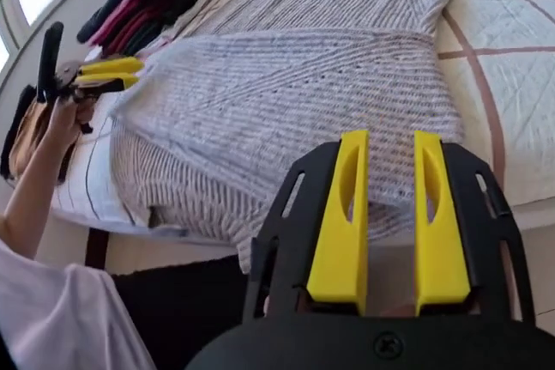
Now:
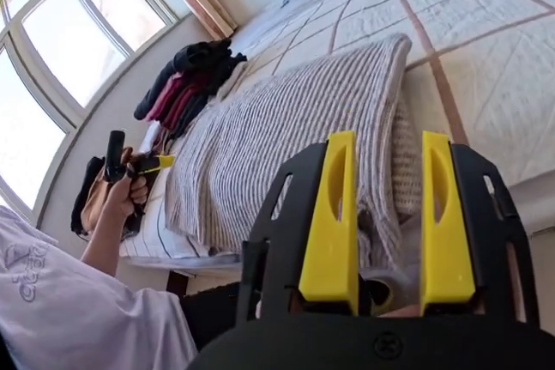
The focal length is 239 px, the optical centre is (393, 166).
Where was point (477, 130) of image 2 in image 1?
[516, 147]
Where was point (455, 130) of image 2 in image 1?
[496, 143]
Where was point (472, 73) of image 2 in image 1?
[512, 86]
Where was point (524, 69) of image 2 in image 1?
out of view
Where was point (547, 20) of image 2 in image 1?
out of view
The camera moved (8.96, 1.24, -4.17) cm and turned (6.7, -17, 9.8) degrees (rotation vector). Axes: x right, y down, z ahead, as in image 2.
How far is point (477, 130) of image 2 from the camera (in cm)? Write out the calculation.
Match in image 1: (516, 147)
Lens distortion: too large to triangulate
Estimated depth: about 20.7 cm
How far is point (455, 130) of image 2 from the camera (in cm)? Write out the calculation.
Match in image 1: (496, 143)
Lens distortion: too large to triangulate
Estimated depth: about 21.3 cm
